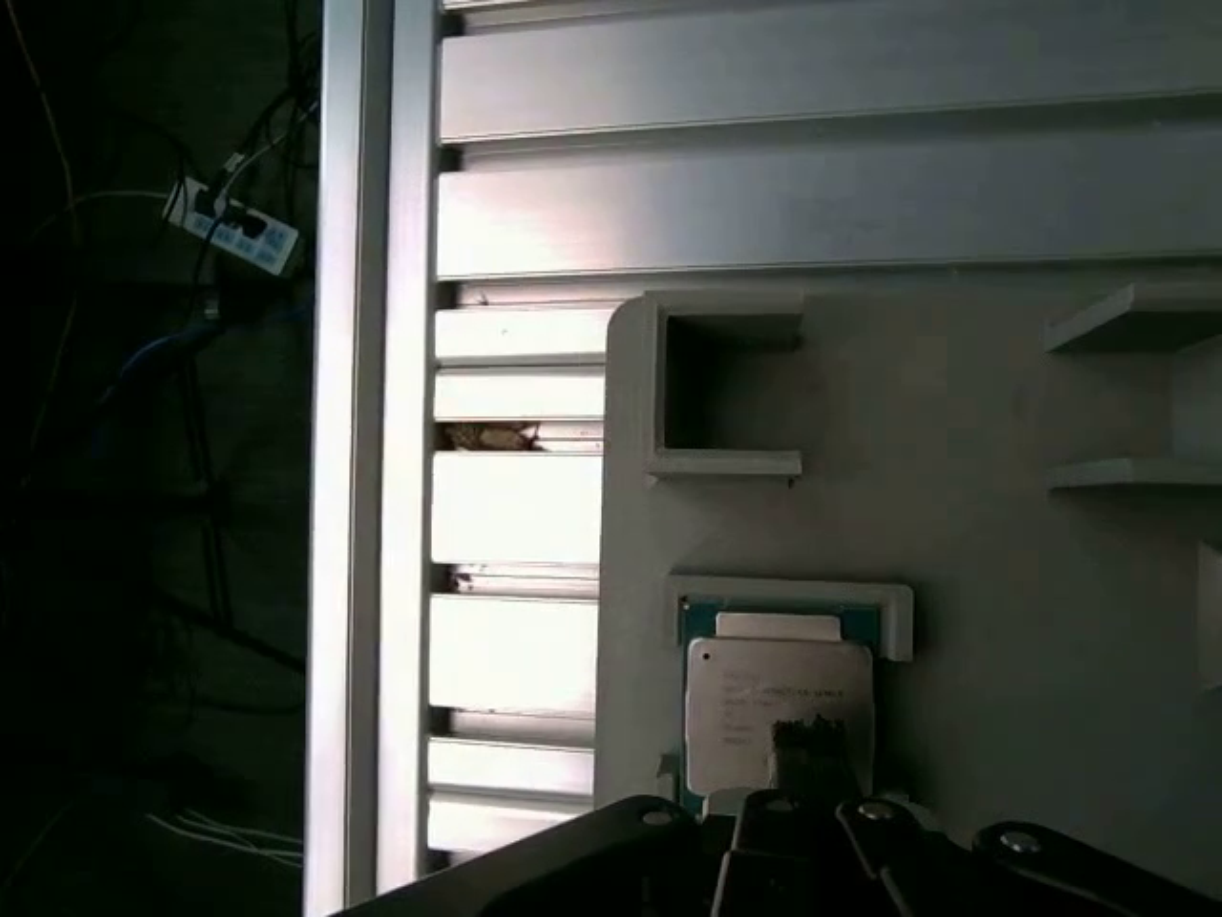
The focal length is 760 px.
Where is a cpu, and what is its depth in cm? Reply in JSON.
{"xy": [766, 698], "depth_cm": 17.4}
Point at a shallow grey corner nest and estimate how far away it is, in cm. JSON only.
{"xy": [793, 597], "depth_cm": 17.9}
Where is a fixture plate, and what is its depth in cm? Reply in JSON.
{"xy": [995, 574], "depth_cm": 18.0}
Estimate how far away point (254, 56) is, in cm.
117.4
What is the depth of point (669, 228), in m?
0.203
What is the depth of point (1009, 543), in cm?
18.0
